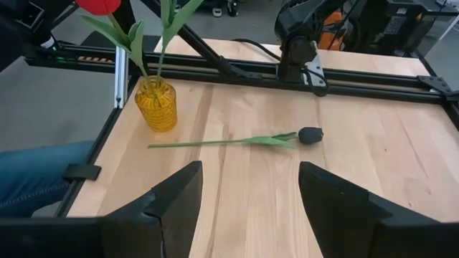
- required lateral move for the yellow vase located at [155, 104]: left
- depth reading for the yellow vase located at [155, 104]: 41.3 cm
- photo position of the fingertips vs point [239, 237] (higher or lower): higher
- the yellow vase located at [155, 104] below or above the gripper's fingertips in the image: above
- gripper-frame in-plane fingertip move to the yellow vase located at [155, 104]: left 14.5 cm, down 4.6 cm
